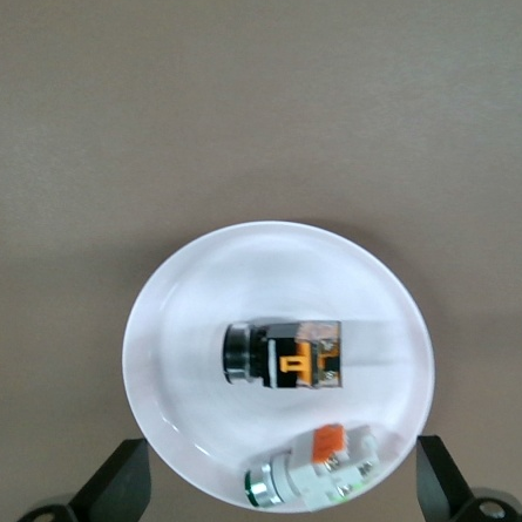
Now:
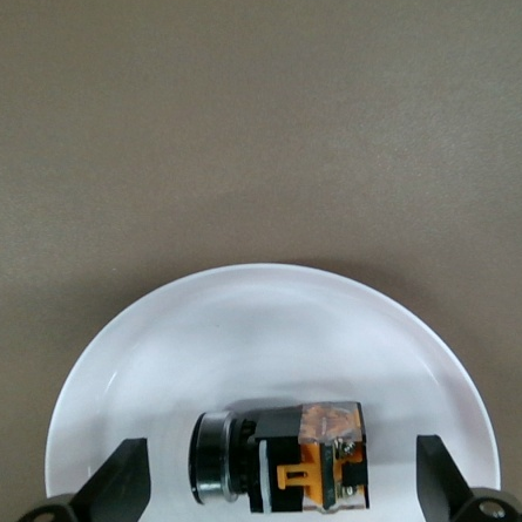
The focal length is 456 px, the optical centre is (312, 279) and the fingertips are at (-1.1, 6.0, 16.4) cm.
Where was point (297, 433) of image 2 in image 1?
[294, 336]
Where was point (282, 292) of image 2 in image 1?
[286, 242]
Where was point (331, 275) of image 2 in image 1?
[322, 230]
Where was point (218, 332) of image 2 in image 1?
[241, 269]
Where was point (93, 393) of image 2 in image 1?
[154, 309]
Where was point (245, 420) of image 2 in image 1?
[259, 329]
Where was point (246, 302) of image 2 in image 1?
[261, 248]
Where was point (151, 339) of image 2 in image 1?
[194, 274]
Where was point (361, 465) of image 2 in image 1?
[336, 358]
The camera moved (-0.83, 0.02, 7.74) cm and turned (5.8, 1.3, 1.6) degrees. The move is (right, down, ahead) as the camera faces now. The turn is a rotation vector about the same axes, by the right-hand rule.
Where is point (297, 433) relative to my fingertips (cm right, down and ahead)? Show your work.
Match in image 1: (294, 336)
Lens distortion: small
With the camera's turn undone = (294, 336) rotated by (-5.8, -1.3, -1.6) degrees = (285, 384)
Shift in y = 384 − 433 = -49 px
Pixels from centre = 384 − 279 = 105 px
Depth = (focal length × move down − pixels from centre × move ahead) ÷ shift = (456 × 0.02 − 105 × 7.74) ÷ (-49) = (9.12 − 812.7) ÷ (-49) = -803.58 ÷ (-49) = 16.4 cm
Right of the camera = (x − centre x) × depth ÷ focal length = (297 − 312) × 16.4 ÷ 456 = -0.5 cm
Down from the camera = (y − centre y) × depth ÷ focal length = (433 − 279) × 16.4 ÷ 456 = 5.5 cm
Offset = (right, down, depth) − fingertips = (-0.5, 5.5, 16.4) − (-1.1, 6.0, 16.4) = (0.6, -0.5, 0.0) cm
Would the fingertips close on that exact spot? yes
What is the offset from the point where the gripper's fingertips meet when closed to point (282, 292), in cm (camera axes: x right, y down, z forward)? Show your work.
Match in image 1: (286, 242)
Lens distortion: small
With the camera's turn undone = (286, 242) rotated by (-5.8, -1.3, -1.6) degrees = (275, 289)
Shift in x = 275 − 282 = -7 px, too small to triangulate
Depth by eye ≈ 18.4 cm
Right of the camera = (x − centre x) × depth ÷ focal length = (282 − 312) × 18.4 ÷ 456 = -1.2 cm
Down from the camera = (y − centre y) × depth ÷ focal length = (292 − 279) × 18.4 ÷ 456 = 0.5 cm
Offset = (right, down, depth) − fingertips = (-1.2, 0.5, 18.4) − (-1.1, 6.0, 16.4) = (-0.1, -5.5, 2.0) cm
Would the fingertips close on that exact spot? no
